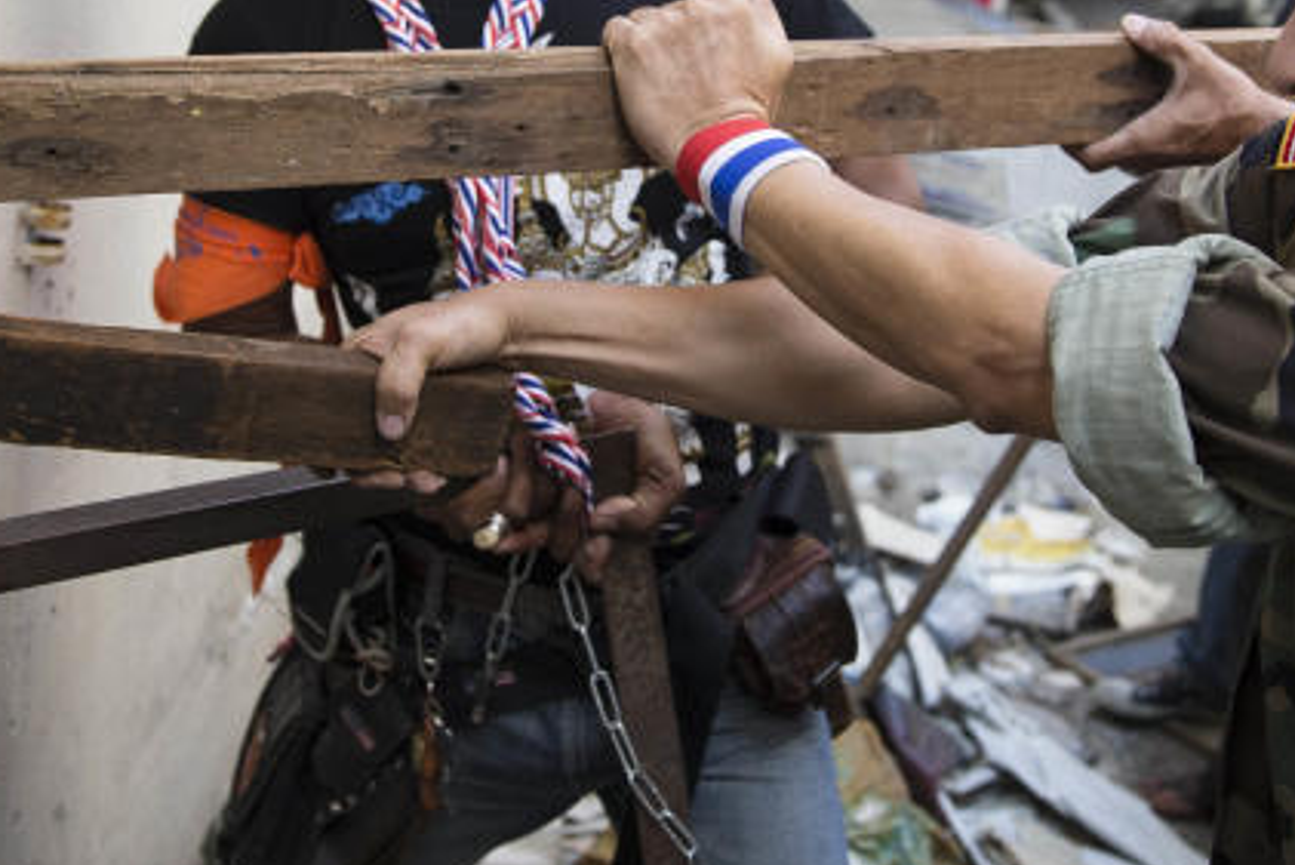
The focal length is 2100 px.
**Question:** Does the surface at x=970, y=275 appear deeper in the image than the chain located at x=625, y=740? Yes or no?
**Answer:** no

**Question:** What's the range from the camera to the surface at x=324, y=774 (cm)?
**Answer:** 181.3

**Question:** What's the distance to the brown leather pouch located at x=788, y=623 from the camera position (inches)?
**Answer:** 66.8

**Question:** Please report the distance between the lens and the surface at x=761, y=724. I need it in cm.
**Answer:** 174.1

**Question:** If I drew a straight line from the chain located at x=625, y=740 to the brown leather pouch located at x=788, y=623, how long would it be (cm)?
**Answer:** 16.0

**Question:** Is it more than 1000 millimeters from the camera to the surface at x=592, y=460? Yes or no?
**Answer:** yes

